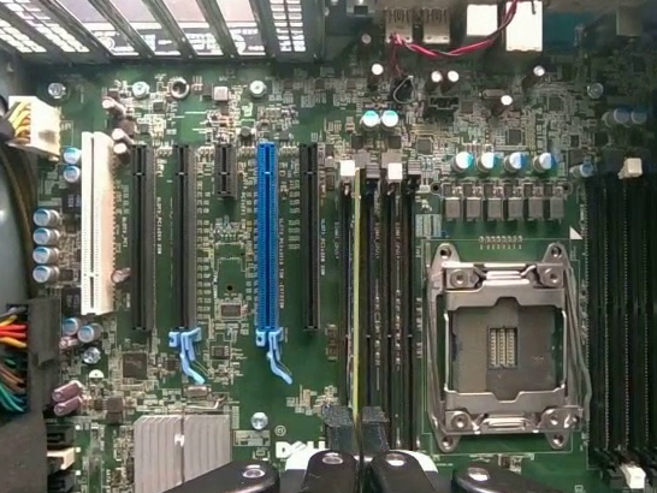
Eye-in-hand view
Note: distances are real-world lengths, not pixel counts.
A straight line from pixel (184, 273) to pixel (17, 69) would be 13.0cm long.
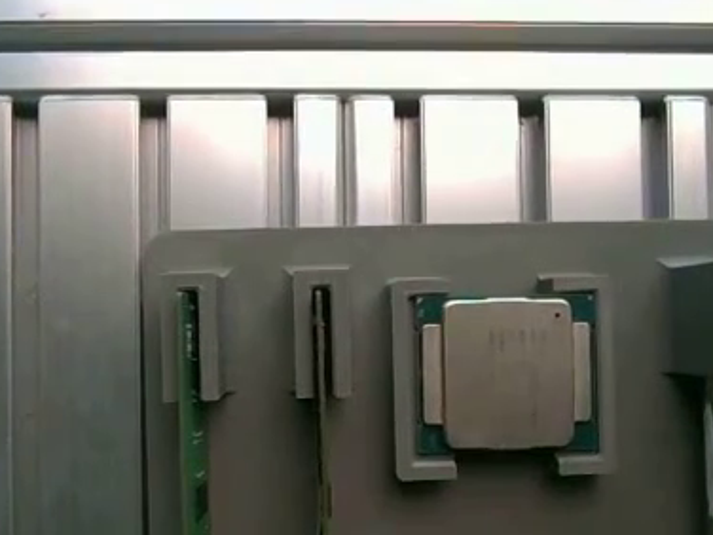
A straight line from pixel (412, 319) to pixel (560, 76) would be 9.5cm long.
